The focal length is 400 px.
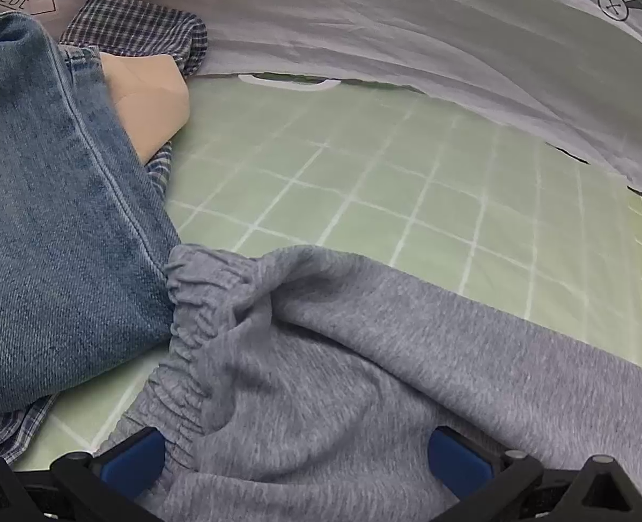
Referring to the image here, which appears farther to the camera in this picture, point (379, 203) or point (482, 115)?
point (482, 115)

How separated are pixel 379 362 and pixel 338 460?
1.62 inches

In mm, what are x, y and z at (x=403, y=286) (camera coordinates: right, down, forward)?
(37, 11, 178)

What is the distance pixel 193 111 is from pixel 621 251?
1.154 feet

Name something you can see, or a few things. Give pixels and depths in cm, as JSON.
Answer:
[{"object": "beige garment", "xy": [147, 103], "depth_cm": 24.7}, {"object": "grey sweatpants", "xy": [351, 354], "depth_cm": 15.5}, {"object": "green grid mat", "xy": [351, 172], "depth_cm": 25.7}]

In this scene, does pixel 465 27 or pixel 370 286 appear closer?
pixel 370 286

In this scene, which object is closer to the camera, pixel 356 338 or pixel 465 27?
pixel 356 338

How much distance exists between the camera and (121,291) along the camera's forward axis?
0.162 meters

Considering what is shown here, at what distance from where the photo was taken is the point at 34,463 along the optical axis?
127 mm

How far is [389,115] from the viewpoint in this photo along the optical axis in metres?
0.313

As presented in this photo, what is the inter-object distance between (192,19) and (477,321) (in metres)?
0.377

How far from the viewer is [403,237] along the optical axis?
22.0 cm

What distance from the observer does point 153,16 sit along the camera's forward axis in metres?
0.333

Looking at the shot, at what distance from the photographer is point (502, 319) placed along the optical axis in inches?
6.56

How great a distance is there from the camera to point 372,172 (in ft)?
0.848

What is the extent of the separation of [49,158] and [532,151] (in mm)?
348

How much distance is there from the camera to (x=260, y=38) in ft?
1.173

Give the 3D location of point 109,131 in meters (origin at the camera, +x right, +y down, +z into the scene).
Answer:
(-0.121, -0.082, 0.205)
